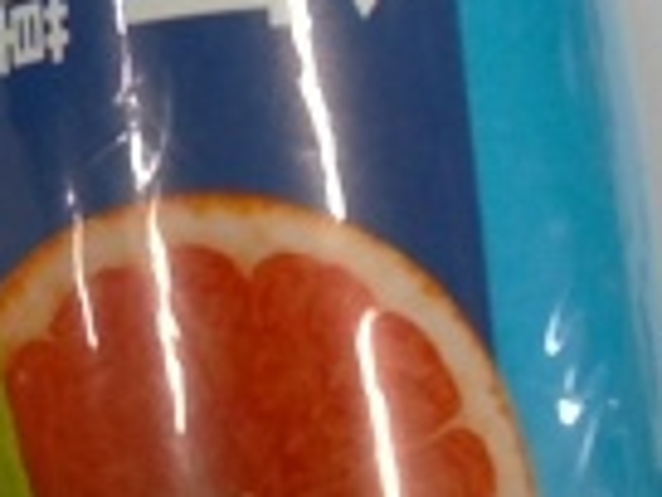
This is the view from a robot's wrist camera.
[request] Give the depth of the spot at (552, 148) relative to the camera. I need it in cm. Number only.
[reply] 6.8
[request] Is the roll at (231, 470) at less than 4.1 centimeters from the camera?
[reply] no
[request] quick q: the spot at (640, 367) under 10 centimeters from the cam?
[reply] yes
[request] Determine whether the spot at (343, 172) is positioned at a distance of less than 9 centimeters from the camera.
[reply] yes
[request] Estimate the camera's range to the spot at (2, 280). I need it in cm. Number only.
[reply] 6.0
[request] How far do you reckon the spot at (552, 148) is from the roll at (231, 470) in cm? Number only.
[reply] 2.9
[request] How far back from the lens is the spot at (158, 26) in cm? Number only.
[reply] 6.1
